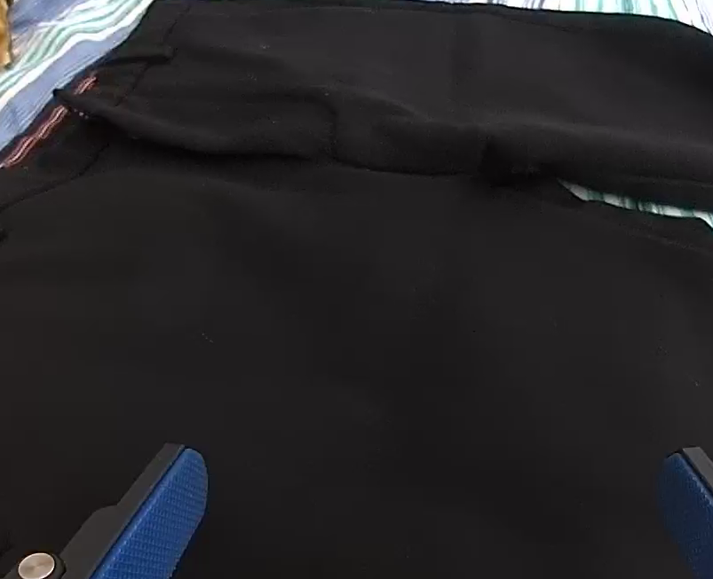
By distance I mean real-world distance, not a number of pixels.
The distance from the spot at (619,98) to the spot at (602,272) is 0.15 m.
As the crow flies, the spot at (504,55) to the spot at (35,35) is 0.40 m.
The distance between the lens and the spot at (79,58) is 0.33 m.
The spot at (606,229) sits 0.20 m from the camera.
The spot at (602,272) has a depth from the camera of 0.18 m.
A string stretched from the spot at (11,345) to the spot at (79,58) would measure 0.27 m.
